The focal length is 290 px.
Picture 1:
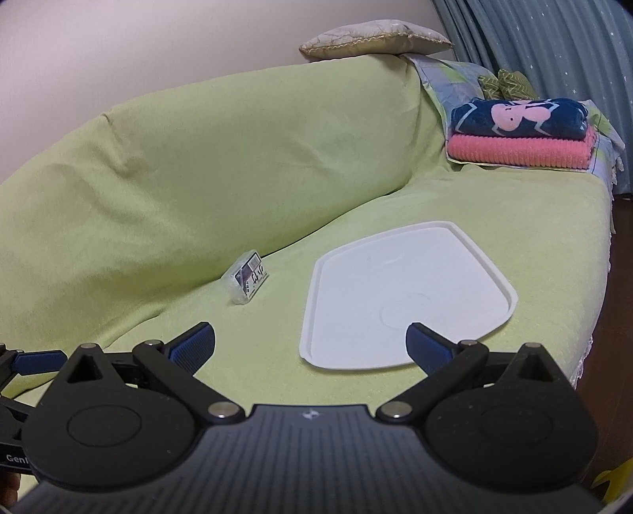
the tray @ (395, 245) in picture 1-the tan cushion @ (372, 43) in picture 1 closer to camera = the tray
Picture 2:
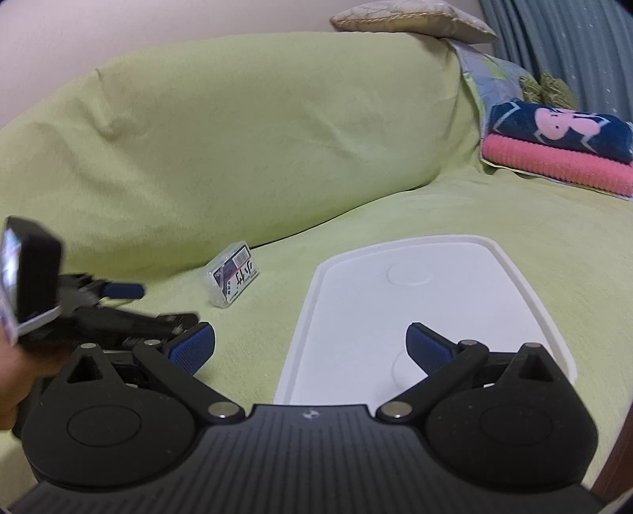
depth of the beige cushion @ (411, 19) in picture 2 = 59.3cm
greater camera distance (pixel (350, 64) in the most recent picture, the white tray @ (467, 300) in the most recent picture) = pixel (350, 64) in the most recent picture
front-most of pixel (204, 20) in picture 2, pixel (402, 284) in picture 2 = pixel (402, 284) in picture 2
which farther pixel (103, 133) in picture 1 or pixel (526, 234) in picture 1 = pixel (103, 133) in picture 1
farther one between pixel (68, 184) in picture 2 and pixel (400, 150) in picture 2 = pixel (400, 150) in picture 2
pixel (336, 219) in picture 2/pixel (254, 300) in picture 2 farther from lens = pixel (336, 219) in picture 2
